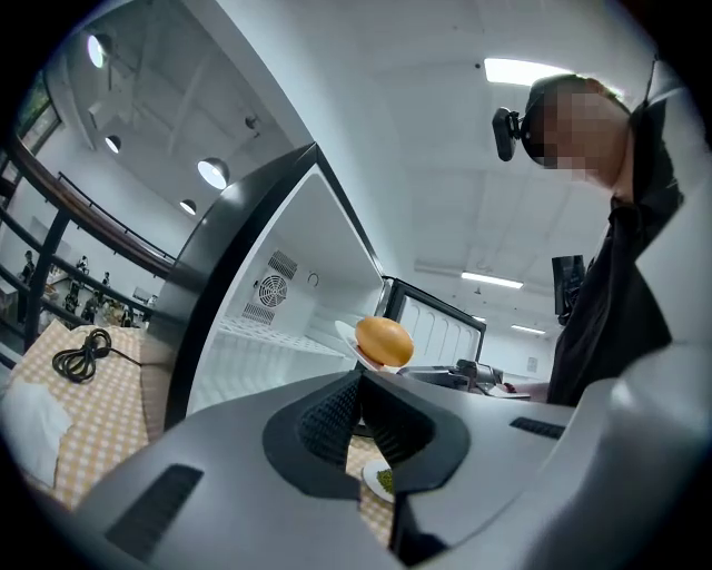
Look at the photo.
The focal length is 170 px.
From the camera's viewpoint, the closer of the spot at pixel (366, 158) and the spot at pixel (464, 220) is the spot at pixel (366, 158).
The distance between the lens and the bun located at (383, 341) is 246 mm.
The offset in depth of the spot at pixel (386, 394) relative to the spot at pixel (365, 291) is -442 mm.
